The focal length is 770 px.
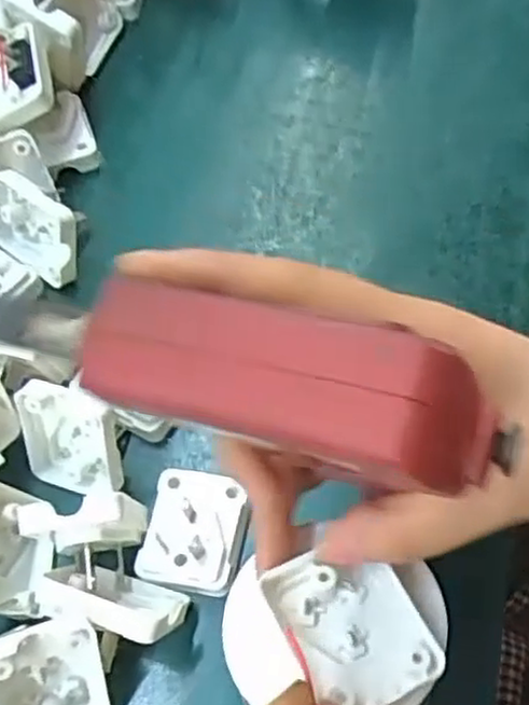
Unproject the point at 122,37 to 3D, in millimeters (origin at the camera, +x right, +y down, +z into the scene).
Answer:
(-78, -172, 473)

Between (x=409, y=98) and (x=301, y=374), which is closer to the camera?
(x=301, y=374)

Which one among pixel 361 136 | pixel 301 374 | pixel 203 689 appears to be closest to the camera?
pixel 301 374

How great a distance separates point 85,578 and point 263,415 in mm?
160

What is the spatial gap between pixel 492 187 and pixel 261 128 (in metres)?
0.124

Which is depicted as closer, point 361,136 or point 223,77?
point 361,136

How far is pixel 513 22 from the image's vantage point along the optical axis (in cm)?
45.3

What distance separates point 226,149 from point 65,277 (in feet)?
0.355

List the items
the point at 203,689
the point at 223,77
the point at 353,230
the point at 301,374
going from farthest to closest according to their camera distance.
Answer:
1. the point at 223,77
2. the point at 353,230
3. the point at 203,689
4. the point at 301,374

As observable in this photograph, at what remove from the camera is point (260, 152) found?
16.43 inches

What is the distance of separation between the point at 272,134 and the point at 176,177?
0.057 meters

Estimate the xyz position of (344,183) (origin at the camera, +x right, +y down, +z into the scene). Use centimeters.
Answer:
(4.1, -8.2, 40.1)

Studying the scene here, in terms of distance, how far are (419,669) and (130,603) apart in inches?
5.31

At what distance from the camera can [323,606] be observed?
0.220 metres

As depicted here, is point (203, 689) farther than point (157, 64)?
No

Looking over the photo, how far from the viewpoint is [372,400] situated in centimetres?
14.9

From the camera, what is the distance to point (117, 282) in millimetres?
179

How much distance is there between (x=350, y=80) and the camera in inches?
17.42

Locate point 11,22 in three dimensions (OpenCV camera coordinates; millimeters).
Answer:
(-123, -158, 419)

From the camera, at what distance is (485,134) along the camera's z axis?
412mm

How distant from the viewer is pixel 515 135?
1.340 feet

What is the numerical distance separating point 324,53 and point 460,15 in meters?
0.082

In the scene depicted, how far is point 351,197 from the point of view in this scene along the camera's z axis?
0.393m
